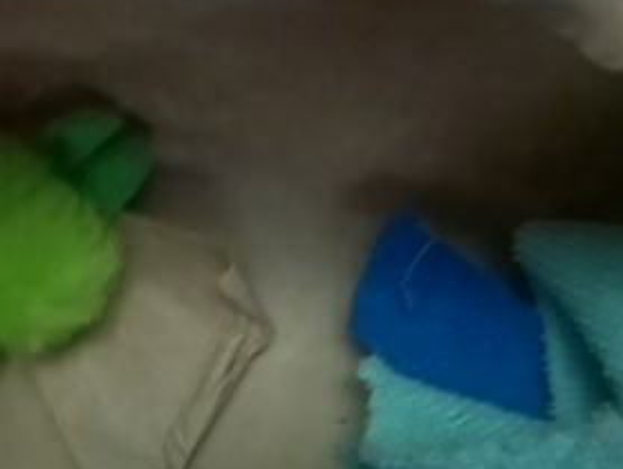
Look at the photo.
the point at <335, 270> observed depth ... 0.166 m
the point at <178, 427> to the point at <281, 434> dist ... 0.023 m
camera depth of the point at <429, 277> ... 0.146 m
the point at <281, 434> camera range ... 0.160 m
camera range to the point at <131, 299> ... 0.162 m
depth at the point at <335, 200> ... 0.163 m
